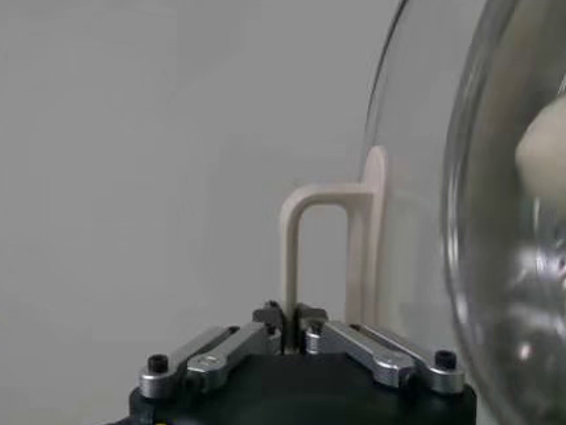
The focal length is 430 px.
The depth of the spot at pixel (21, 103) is 48.3cm.
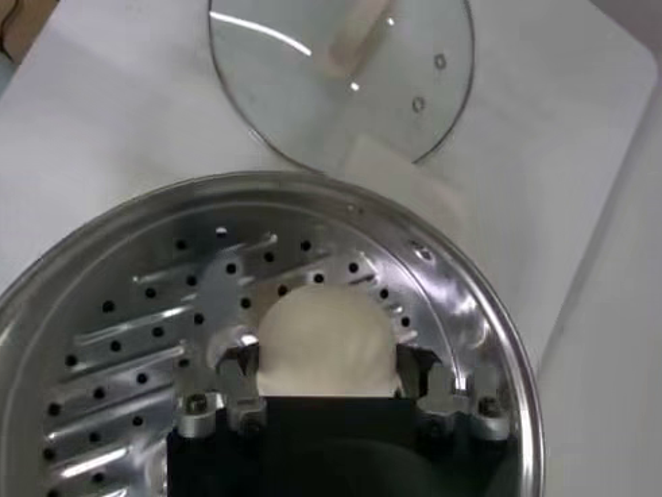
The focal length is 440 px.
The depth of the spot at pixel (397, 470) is 12.8cm.
